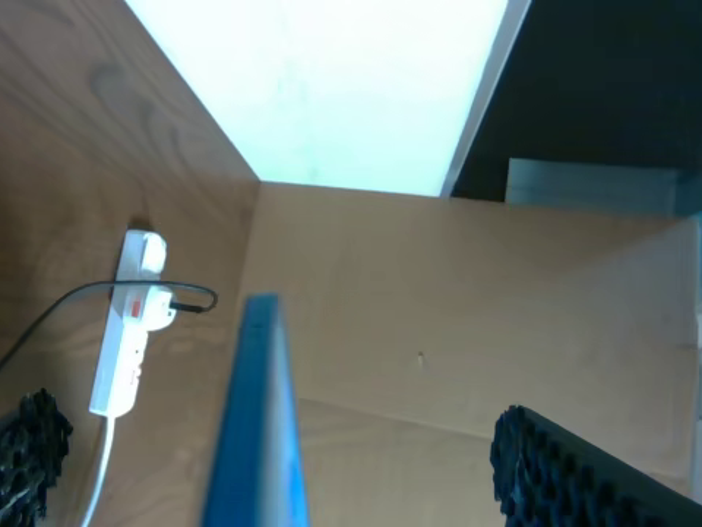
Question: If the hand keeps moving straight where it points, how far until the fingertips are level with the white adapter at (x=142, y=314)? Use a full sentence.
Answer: Looking down the gripper's axis, the fingertips are behind the white adapter at (x=142, y=314) by 35.9 cm.

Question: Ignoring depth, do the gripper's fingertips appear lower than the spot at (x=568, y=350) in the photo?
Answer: Yes.

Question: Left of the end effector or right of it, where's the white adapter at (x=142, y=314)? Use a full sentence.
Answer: Compared with the jaws, the white adapter at (x=142, y=314) is off to the left.

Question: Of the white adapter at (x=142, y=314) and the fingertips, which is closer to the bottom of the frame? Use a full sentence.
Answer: The fingertips are nearer the bottom of the frame than the white adapter at (x=142, y=314).

